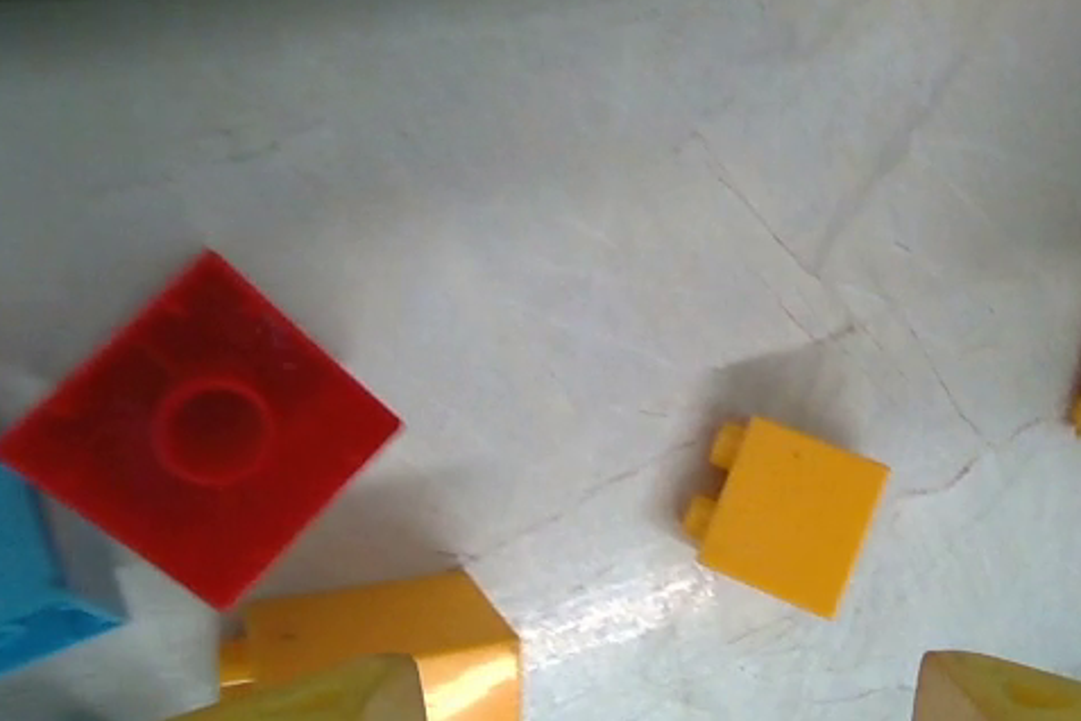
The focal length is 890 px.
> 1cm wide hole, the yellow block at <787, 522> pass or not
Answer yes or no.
no
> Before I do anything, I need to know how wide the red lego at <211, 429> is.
around 3.1cm
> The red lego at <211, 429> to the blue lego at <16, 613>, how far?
around 3.0cm
